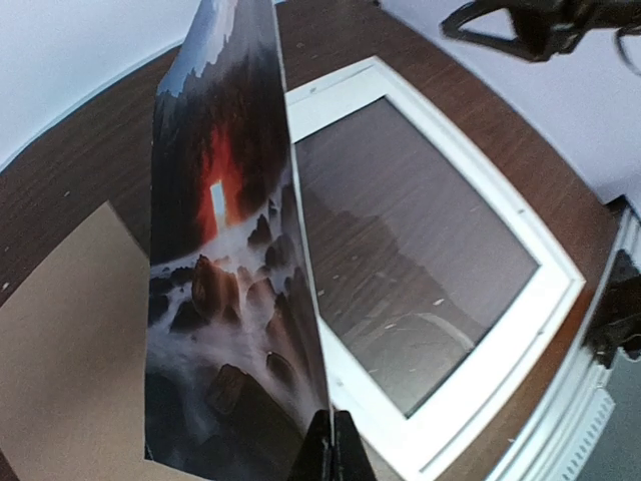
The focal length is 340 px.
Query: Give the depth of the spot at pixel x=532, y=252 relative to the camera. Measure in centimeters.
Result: 37
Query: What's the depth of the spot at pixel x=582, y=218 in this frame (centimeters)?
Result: 41
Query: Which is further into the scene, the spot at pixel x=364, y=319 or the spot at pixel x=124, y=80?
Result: spot at pixel x=124, y=80
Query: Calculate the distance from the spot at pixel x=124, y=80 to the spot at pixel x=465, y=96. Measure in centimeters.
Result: 52
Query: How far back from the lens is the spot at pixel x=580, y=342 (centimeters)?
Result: 35
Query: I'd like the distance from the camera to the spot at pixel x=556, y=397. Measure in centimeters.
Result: 32
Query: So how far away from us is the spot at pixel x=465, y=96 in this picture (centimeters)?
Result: 46
